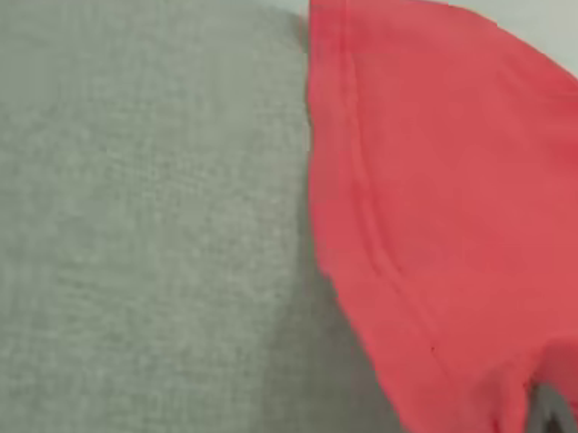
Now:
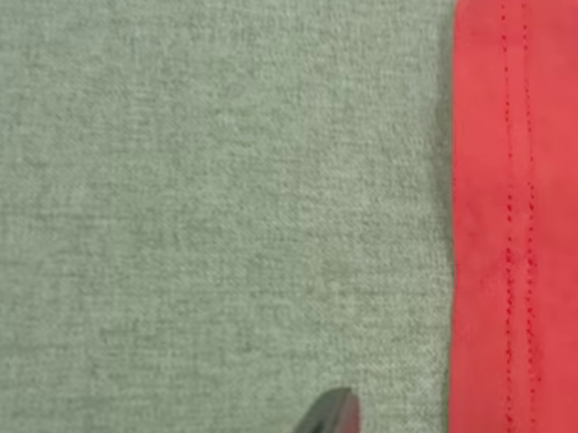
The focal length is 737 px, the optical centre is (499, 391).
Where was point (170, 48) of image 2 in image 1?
out of view
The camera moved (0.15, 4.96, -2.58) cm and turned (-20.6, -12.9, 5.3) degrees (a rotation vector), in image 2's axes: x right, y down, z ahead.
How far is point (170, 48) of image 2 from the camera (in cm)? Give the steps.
Match in image 1: out of view, so can't triangulate
Estimated depth: about 16.3 cm
